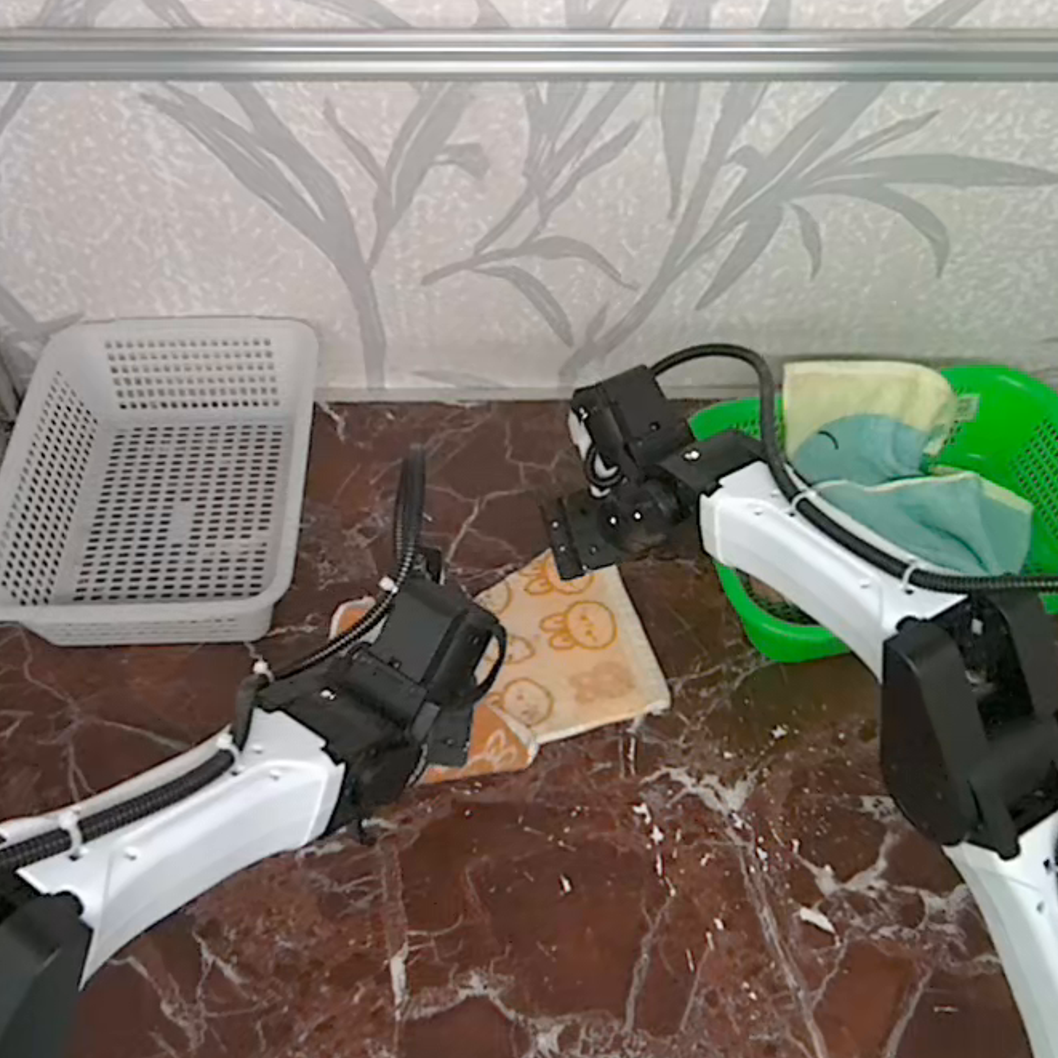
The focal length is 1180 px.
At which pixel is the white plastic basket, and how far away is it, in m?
(154, 492), 1.156 m
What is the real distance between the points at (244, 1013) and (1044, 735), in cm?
57.9
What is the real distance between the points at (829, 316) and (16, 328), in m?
0.83
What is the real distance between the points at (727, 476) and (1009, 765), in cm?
24.3
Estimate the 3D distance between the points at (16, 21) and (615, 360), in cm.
63.7
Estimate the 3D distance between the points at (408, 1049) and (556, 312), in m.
0.70
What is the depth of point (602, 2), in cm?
96.2
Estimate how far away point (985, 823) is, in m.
0.62
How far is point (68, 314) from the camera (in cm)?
119.6
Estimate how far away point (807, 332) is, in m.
1.24
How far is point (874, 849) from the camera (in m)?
0.93
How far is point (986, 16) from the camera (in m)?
0.97
